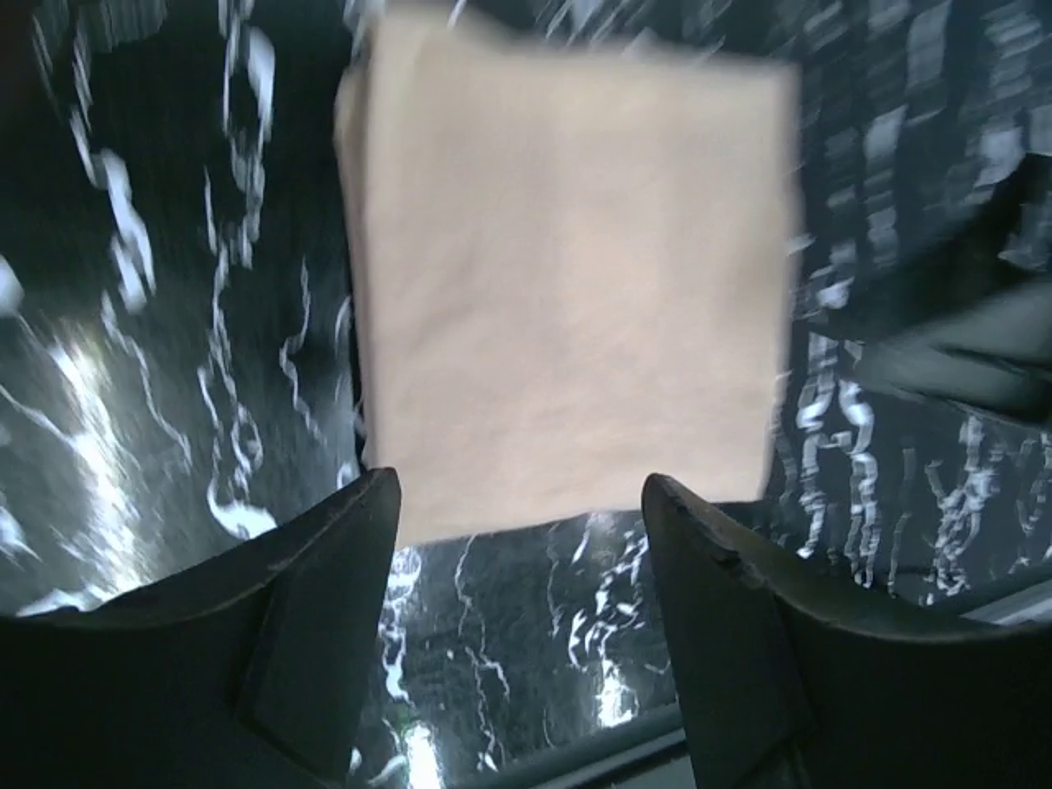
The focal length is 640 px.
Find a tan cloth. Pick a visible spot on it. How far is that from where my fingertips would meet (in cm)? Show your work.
Where the fingertips would meet: pixel (520, 484), depth ≈ 14.9 cm
Tan cloth: pixel (571, 221), depth ≈ 29.7 cm
Forward = object depth - fingertip depth = 29.7 - 14.9 = 14.8 cm
Right of the fingertips ≈ 2.2 cm
Down from the fingertips ≈ -10.2 cm
Straight-line distance = sqrt(forward^2 + right^2 + down^2) = sqrt(14.8^2 + 2.2^2 + (-10.2)^2) = 18.1 cm
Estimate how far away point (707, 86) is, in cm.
32.1
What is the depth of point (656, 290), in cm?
32.5
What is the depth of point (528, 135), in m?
0.28
